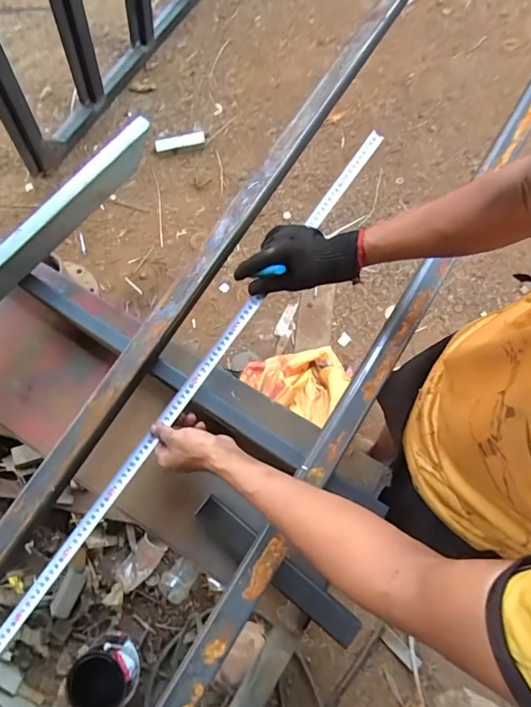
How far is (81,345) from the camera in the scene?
705 mm

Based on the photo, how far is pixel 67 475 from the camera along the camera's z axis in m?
0.55

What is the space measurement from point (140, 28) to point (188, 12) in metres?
0.29

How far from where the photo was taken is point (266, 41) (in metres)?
2.09

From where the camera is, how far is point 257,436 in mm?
619

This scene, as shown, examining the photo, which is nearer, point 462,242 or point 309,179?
point 462,242

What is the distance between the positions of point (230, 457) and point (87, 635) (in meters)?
1.13

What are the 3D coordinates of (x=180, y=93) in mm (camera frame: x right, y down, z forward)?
(-410, -1183, 1953)

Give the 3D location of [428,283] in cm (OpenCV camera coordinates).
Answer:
(23.4, -10.0, 66.6)

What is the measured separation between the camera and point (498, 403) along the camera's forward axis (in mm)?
333

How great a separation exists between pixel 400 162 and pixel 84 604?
79.41 inches

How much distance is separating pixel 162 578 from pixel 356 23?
8.814 ft

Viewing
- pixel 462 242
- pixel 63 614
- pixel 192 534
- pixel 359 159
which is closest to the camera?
pixel 462 242

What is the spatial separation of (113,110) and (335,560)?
213.6 cm

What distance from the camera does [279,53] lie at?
210.0 cm

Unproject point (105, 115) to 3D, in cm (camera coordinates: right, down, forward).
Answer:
(-73.3, -106.0, 185.4)

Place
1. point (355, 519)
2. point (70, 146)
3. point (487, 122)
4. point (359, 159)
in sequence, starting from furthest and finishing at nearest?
point (487, 122)
point (70, 146)
point (359, 159)
point (355, 519)

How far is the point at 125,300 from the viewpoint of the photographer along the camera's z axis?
1.55 meters

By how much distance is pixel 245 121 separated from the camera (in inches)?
76.66

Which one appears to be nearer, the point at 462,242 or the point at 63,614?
the point at 462,242

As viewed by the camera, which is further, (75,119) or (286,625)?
(75,119)

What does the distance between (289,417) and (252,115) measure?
173.4 centimetres

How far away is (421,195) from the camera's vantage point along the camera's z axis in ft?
5.92
